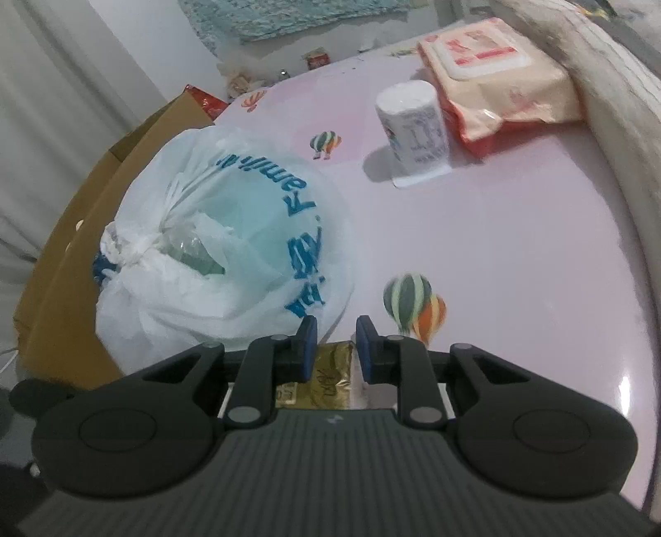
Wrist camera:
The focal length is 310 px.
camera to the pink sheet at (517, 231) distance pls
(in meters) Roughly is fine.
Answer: 0.19 meters.
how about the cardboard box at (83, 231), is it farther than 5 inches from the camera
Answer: Yep.
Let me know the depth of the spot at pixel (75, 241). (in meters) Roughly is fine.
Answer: 0.23 meters.
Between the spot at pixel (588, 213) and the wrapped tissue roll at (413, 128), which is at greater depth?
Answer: The wrapped tissue roll at (413, 128).
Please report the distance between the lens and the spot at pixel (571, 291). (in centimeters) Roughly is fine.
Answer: 15 centimeters.
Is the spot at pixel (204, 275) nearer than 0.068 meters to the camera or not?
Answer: Nope.
